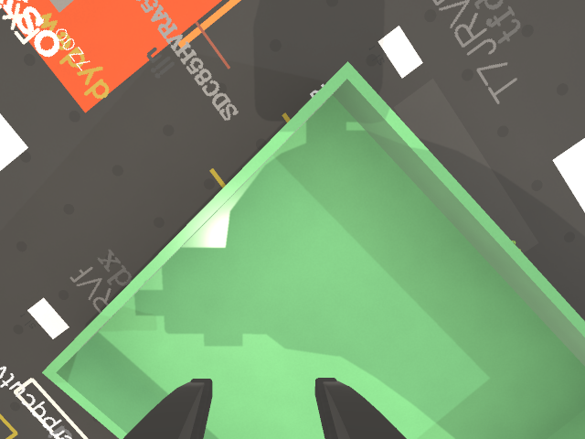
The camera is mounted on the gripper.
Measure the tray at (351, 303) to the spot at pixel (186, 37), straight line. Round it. I'd say 13 centimeters.
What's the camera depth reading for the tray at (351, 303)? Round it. 15 centimeters from the camera.
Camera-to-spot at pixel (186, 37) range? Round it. I'd say 13 centimeters.
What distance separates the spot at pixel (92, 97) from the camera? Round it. Somewhere near 13 centimeters.
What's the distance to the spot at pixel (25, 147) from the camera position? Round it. It's 13 centimeters away.
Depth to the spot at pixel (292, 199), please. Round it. About 14 centimeters from the camera.
